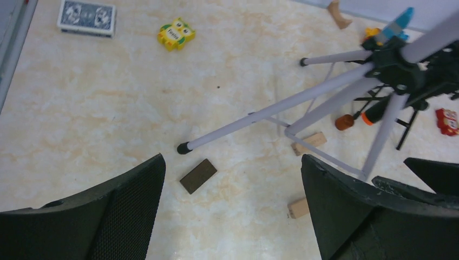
Query: Along the tool's pointing axis, how far past the tip is the silver tripod? (Unit: inches) Roughly is fine. Format: JSON
Result: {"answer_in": 4}
Query: Can you tell me the distance from the gripper's fingers to the tripod leg at pixel <397, 101>? (Unit: inches) Roughly is fine. Format: JSON
Result: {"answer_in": 8}
Query: From the jaws, how far left or right is the silver tripod? (Unit: inches) Roughly is fine. Format: JSON Count left as positive.
Result: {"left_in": -7}
